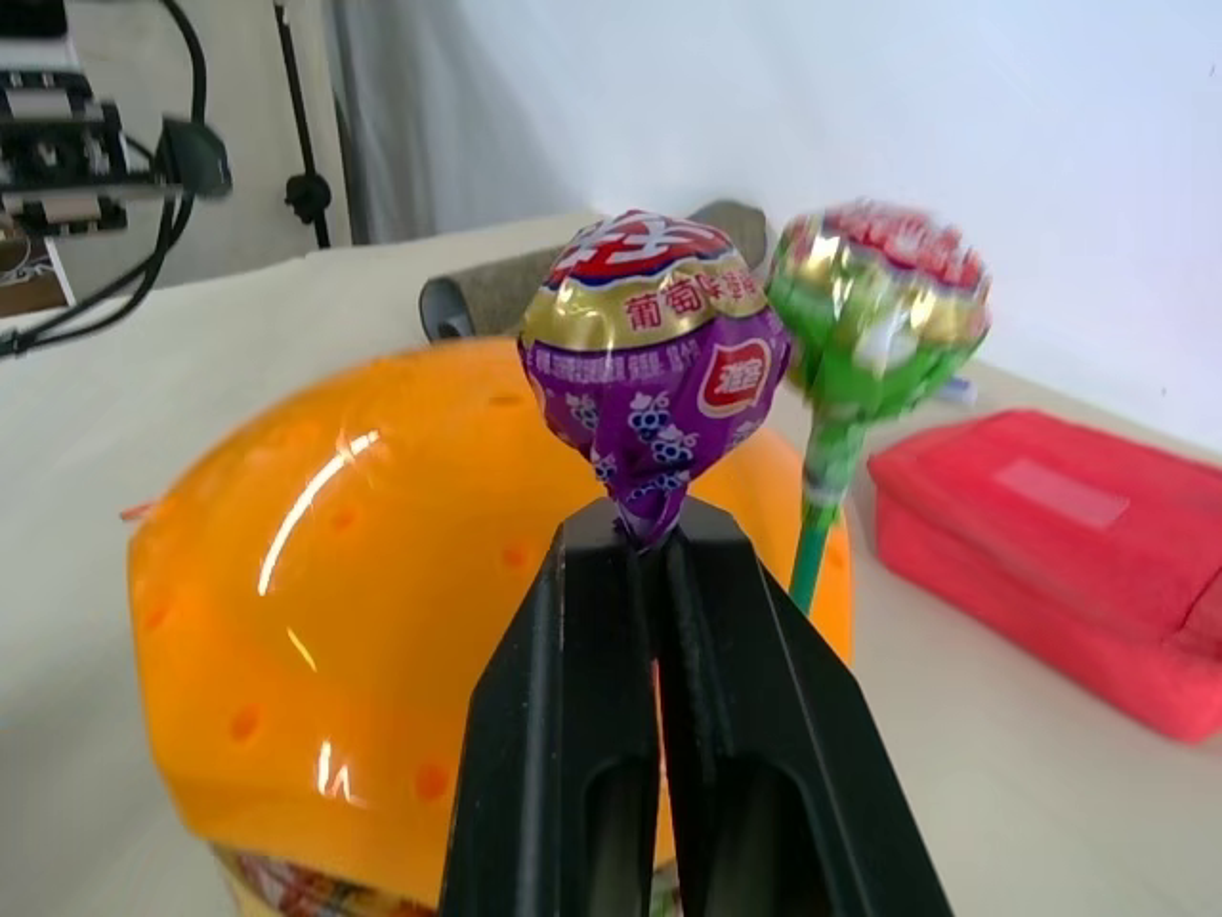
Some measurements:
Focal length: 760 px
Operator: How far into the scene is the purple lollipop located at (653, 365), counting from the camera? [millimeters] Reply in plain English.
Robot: The camera sees the purple lollipop located at (653, 365) at a depth of 73mm.
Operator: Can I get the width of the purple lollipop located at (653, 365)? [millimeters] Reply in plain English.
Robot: For the purple lollipop located at (653, 365), the width is 27mm.
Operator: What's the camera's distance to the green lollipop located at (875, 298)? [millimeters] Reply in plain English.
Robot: Measured from the camera, the green lollipop located at (875, 298) is 84mm away.
